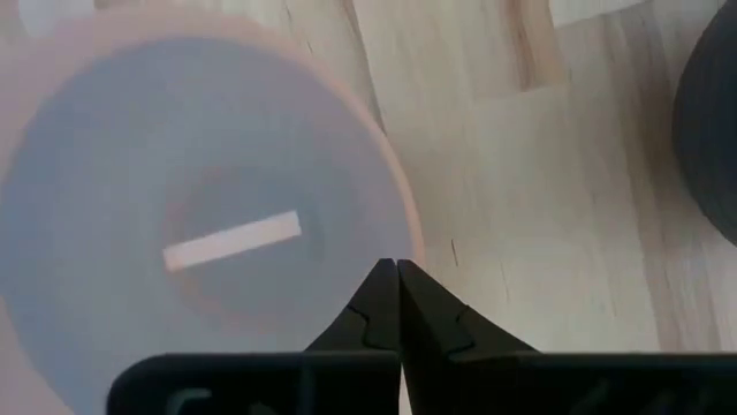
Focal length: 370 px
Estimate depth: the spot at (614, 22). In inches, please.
about 7.2 inches
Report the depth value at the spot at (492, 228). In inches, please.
about 7.8 inches
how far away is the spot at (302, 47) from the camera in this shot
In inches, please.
about 7.9 inches
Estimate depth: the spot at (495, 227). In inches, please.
about 7.8 inches
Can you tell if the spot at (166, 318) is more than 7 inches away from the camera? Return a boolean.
true
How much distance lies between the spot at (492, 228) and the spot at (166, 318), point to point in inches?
about 7.3 inches
